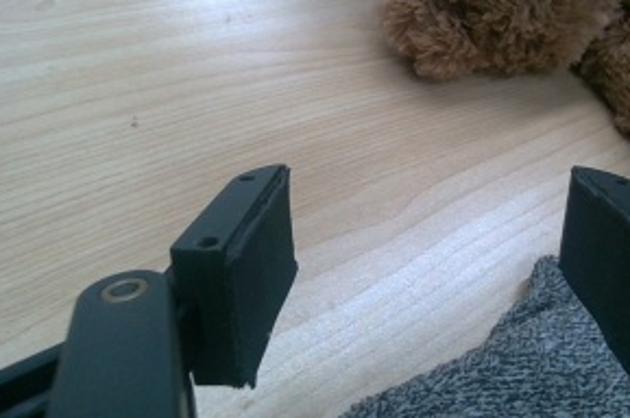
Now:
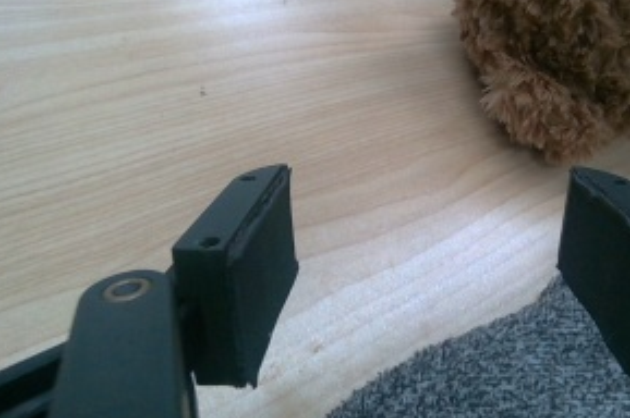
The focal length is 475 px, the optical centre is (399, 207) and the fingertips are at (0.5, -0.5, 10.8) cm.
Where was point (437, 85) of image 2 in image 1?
[387, 105]
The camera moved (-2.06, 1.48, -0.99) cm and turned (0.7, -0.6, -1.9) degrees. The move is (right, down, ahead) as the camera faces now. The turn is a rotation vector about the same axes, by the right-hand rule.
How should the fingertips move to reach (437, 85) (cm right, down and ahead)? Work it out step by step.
In image 1: (387, 105)
Lens distortion: small
Without the rotation = (387, 105) rotated by (-0.7, 0.6, 1.9) degrees = (395, 111)
Shift in x = 395 − 437 = -42 px
Pixels from centre = 395 − 399 = -4 px
Depth = (focal length × move right − pixels from centre × move ahead) ÷ shift = (475 × (-2.06) − (-4) × (-0.99)) ÷ (-42) = (-978.5 − 3.96) ÷ (-42) = -982.46 ÷ (-42) = 23.4 cm
Right of the camera = (x − centre x) × depth ÷ focal length = (437 − 399) × 23.4 ÷ 475 = 1.9 cm
Down from the camera = (y − centre y) × depth ÷ focal length = (85 − 207) × 23.4 ÷ 475 = -6.0 cm
From the fingertips = (right, down, depth) − fingertips = (1.9, -6.0, 23.4) − (0.5, -0.5, 10.8) = (1.4, -5.5, 12.6) cm
Between the fingers? no
